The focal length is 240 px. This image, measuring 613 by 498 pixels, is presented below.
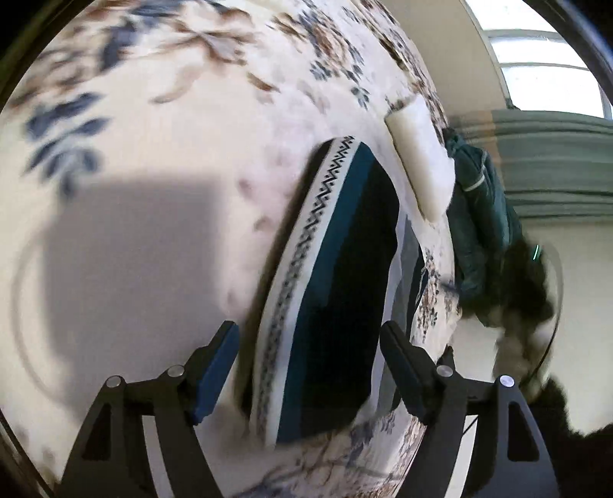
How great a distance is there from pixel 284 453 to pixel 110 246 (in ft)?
0.700

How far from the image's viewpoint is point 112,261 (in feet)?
0.276

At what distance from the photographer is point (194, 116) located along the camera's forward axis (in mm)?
119

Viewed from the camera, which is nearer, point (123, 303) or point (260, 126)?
point (123, 303)

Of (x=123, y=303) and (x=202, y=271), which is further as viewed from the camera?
(x=202, y=271)

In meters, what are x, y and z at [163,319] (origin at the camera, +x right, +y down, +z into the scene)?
(-0.080, 0.033, 0.106)

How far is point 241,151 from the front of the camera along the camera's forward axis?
15.0cm

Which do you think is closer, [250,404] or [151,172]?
[151,172]

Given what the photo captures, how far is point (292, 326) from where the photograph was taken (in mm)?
134

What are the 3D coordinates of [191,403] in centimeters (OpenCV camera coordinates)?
(-4.2, 5.1, 6.2)

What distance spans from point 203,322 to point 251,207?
0.273 feet

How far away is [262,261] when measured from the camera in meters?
0.162

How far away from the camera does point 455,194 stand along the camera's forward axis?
2.181 feet

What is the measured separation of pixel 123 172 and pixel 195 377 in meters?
0.107

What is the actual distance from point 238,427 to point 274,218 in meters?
0.160

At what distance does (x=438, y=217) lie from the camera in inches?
17.46

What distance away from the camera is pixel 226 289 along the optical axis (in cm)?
13.9

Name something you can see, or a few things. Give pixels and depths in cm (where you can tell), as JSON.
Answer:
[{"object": "folded dark garment", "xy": [345, 276]}, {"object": "floral blanket", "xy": [153, 191], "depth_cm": 10.2}]
